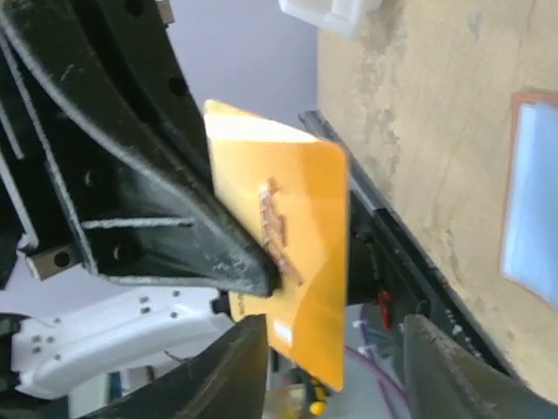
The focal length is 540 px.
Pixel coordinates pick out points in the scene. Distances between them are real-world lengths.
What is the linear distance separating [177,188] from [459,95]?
22.7 cm

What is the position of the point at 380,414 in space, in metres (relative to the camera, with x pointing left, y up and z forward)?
(-0.109, -0.218, 0.556)

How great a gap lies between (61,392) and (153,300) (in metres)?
0.12

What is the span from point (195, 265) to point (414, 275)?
292 mm

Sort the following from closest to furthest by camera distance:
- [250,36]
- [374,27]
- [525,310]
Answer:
[525,310], [374,27], [250,36]

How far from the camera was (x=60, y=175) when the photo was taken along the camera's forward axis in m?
0.20

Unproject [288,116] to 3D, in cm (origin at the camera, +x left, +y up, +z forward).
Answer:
(-1.5, 12.5, 73.6)

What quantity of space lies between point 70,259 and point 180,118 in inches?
2.77

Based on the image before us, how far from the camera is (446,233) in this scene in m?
0.38

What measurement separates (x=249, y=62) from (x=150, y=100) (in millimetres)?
514

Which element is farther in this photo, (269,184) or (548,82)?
(548,82)

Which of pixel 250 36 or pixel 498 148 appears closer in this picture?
pixel 498 148

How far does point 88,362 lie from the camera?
0.47 m

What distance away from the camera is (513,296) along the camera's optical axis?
30.3cm

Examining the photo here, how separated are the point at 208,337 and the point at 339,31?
27.5 cm

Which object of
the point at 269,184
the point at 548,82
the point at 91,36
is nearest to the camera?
the point at 269,184

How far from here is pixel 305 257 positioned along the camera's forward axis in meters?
0.16

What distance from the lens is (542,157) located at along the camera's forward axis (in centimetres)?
24.7

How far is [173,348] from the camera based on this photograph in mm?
480

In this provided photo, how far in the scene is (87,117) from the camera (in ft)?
0.59

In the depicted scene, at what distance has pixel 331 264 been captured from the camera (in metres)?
0.15

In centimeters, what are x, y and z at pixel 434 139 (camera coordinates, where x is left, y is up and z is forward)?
(-11.2, 5.0, 38.0)
